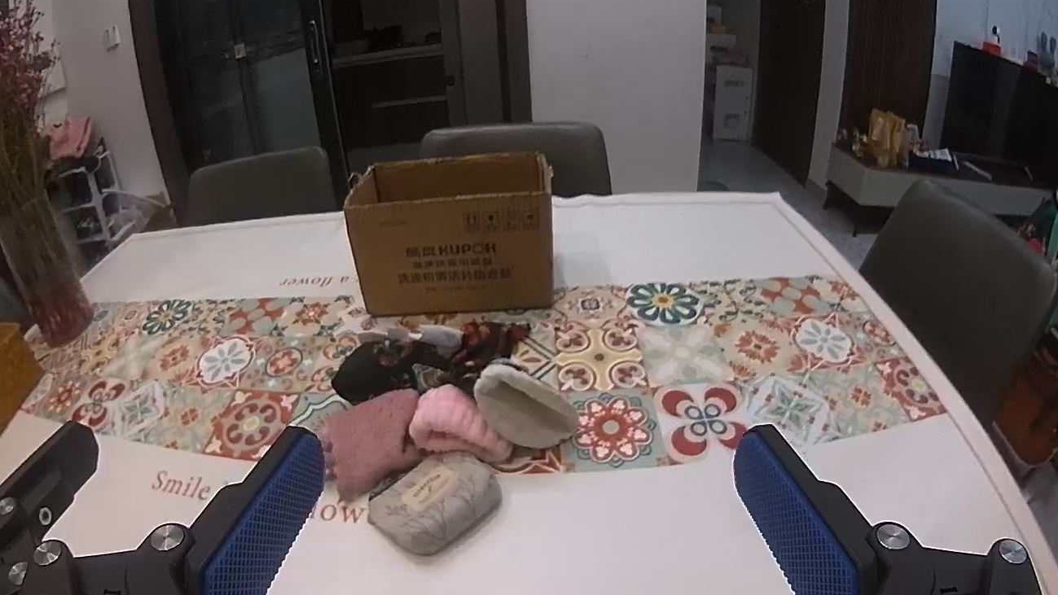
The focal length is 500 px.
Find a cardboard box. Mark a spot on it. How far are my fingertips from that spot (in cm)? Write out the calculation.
Where the fingertips would meet: at (533, 421), depth ≈ 12.9 cm
Cardboard box: at (441, 234), depth ≈ 53.8 cm
Ahead = object depth - fingertip depth = 53.8 - 12.9 = 40.9 cm
Right of the fingertips ≈ -9.6 cm
Down from the fingertips ≈ -8.9 cm
Distance = √(ahead² + right² + down²) = √(40.9² + (-9.6)² + (-8.9)²) = 42.9 cm
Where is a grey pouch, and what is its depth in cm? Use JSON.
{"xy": [446, 496], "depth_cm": 35.3}
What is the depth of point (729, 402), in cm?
44.9
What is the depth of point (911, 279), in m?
0.606
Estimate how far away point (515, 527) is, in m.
0.355
